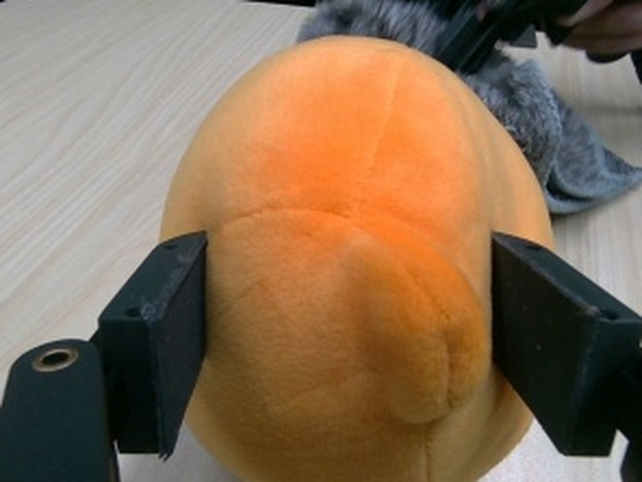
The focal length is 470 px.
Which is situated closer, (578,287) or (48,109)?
(578,287)

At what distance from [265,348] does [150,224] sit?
170 millimetres

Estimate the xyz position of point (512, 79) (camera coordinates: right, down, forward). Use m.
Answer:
(0.073, -0.062, 0.181)

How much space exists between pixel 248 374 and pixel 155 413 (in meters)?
0.02

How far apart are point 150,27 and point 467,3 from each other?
12.83 inches

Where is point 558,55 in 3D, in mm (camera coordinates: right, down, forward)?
(186, -146, 372)

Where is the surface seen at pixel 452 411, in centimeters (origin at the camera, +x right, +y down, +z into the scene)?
(2.3, 3.0, 8.3)

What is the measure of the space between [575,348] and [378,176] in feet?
0.13

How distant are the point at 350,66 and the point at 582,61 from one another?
0.35 meters

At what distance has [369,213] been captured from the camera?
80mm

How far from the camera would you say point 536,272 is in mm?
79

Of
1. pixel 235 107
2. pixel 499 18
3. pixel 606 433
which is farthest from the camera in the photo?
pixel 499 18

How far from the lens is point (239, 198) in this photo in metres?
0.09

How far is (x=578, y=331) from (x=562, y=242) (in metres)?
0.17

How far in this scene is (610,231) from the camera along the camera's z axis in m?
0.23

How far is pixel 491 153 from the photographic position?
9.9 cm

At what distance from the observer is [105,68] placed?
1.178 ft

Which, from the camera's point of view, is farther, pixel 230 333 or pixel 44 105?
pixel 44 105

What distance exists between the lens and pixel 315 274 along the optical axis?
3.17 inches

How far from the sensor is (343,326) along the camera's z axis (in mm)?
80

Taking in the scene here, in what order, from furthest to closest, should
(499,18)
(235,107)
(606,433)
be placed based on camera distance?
(499,18), (235,107), (606,433)

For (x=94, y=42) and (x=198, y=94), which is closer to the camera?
(x=198, y=94)

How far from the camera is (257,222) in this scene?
0.280ft
